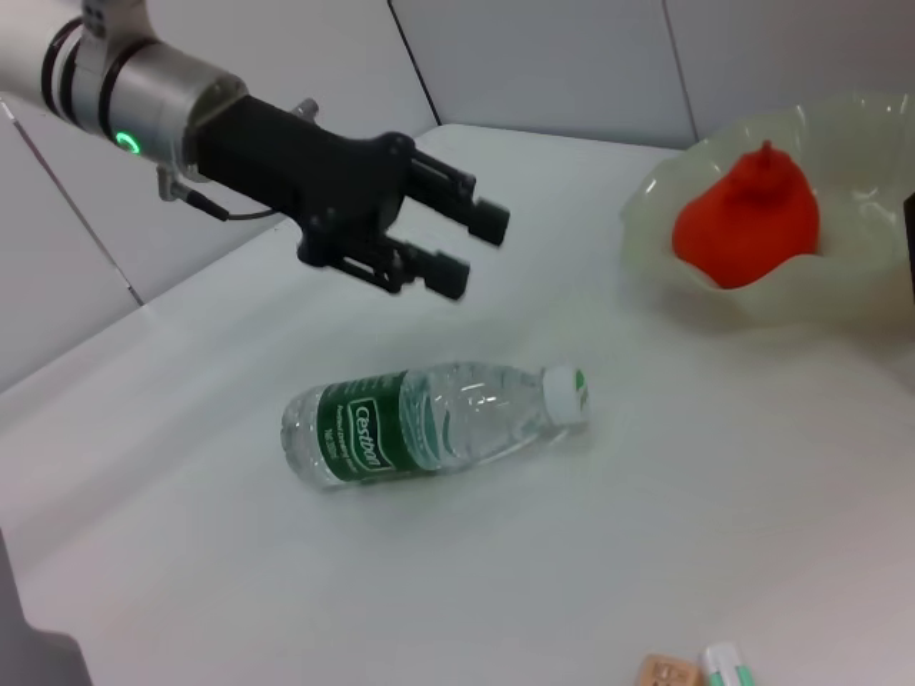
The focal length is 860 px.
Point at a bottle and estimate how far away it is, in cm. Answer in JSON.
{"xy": [446, 418], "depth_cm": 46.9}
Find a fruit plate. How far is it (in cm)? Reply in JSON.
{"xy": [849, 142], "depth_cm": 57.0}
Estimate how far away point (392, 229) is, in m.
0.837
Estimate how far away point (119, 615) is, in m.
0.508
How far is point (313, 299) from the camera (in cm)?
77.1
